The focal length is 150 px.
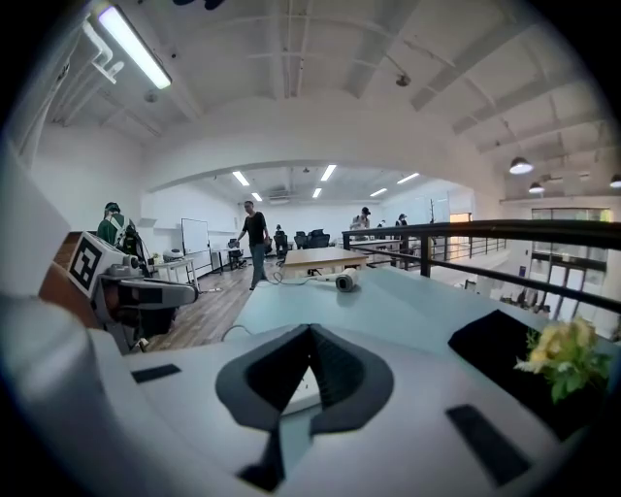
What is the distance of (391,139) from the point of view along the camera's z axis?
214.0 cm

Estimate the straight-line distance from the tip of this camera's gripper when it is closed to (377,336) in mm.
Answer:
274

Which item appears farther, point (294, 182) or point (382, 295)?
point (294, 182)

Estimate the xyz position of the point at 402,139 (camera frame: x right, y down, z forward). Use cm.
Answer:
(175.5, -214.4, 217.5)

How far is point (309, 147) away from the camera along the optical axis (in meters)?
1.967

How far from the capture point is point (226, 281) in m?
3.415

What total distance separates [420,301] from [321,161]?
2.286 meters

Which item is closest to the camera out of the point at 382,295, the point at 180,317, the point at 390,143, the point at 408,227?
the point at 382,295

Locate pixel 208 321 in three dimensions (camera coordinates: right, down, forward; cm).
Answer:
(-138.7, 96.6, 161.1)

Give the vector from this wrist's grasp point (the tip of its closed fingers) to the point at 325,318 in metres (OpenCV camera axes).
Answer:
(0.046, 0.139, 0.277)

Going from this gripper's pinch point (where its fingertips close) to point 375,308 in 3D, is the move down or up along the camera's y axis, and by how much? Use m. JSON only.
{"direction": "down", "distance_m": 0.124}

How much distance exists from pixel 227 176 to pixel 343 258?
4.735m

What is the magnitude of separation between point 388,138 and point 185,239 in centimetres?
486.6

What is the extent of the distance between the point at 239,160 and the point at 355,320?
245.1 centimetres

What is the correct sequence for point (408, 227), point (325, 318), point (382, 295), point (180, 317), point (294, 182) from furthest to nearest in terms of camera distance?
point (294, 182) > point (180, 317) > point (408, 227) > point (382, 295) > point (325, 318)

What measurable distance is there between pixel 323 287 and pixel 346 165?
2.330 metres

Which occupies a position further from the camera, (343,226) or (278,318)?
(343,226)

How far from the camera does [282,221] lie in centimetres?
549.8

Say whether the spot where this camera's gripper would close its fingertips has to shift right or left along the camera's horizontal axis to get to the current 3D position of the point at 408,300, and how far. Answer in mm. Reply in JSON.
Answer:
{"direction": "right", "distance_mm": 328}

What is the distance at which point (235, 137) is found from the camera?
70.61 inches

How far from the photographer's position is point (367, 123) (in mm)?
2025

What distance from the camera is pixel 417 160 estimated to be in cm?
230.9

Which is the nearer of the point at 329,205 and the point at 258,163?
the point at 258,163

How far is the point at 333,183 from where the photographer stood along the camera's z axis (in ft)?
17.279

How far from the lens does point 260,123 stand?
5.930ft

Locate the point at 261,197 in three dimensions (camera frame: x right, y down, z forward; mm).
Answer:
(-1934, -2019, 5322)

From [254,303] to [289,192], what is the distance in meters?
5.414
